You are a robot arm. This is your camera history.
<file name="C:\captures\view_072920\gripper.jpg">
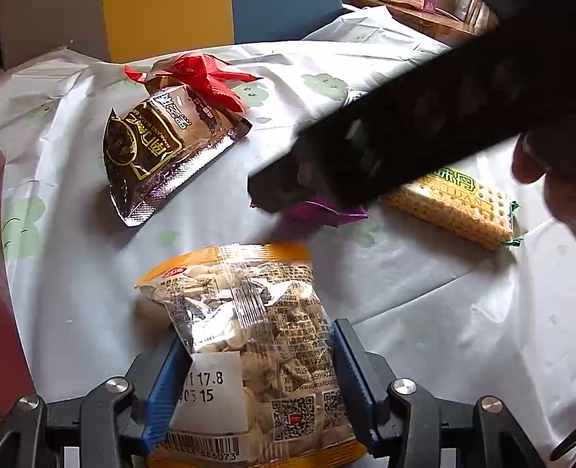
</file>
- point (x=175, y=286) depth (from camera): 106 mm.
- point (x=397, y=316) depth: 135 mm.
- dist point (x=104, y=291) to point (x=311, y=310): 98 mm.
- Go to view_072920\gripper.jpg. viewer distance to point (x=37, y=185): 178 mm.
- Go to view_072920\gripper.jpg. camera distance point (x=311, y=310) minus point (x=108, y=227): -47 mm.
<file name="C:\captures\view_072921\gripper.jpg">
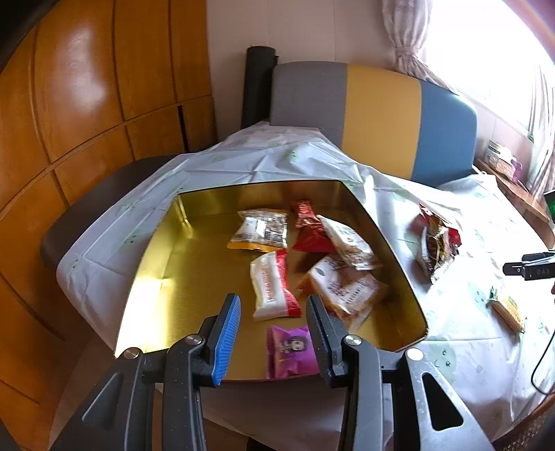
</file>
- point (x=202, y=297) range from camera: 236 mm.
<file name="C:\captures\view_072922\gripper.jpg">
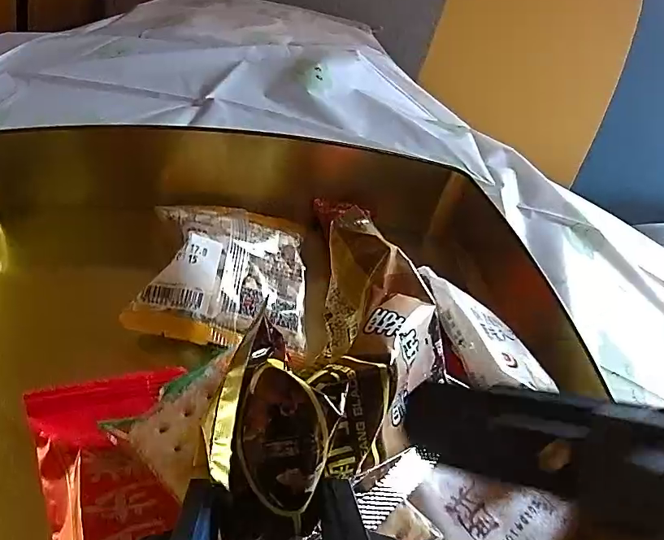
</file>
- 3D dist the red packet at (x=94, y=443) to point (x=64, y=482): 17 mm.
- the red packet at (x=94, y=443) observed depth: 143 mm.
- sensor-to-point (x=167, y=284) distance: 196 mm.
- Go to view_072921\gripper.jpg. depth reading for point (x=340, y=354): 71 mm.
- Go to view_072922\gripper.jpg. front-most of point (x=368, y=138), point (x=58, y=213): Point (x=58, y=213).
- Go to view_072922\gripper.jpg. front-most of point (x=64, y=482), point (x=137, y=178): Point (x=64, y=482).
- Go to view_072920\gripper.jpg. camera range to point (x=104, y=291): 129 mm.
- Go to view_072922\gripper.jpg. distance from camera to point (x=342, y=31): 733 mm.
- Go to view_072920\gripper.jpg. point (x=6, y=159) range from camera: 200 mm.
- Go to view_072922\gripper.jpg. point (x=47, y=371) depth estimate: 174 mm.
